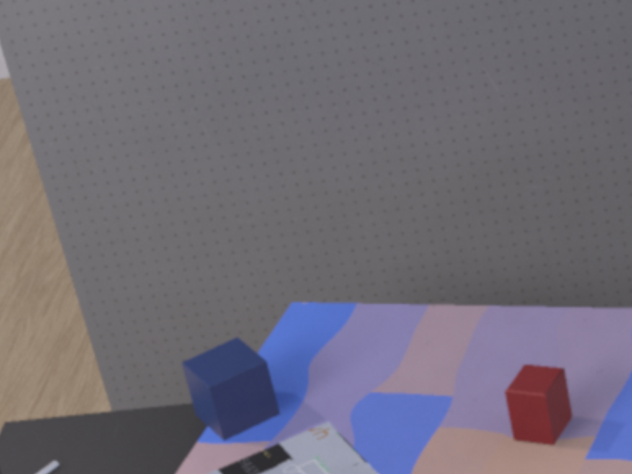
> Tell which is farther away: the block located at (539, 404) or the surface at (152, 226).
the surface at (152, 226)
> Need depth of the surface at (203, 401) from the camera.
about 1.38m
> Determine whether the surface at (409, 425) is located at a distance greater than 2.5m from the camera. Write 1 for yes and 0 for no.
0
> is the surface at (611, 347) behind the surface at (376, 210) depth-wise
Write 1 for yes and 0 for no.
0
